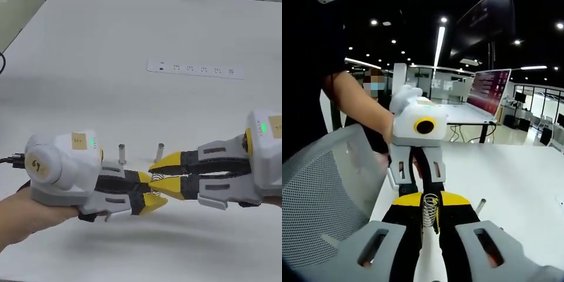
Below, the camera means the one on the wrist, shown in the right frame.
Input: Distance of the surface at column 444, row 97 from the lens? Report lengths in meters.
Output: 5.491 meters.
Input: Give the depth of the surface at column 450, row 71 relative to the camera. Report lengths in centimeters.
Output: 506.8 centimeters.
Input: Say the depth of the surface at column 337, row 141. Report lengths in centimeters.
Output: 22.3 centimeters.
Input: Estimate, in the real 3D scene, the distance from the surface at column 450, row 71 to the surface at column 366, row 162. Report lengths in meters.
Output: 5.980 meters.
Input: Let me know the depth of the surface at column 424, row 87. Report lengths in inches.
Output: 217.6 inches.
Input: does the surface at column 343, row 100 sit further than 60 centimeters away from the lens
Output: No.
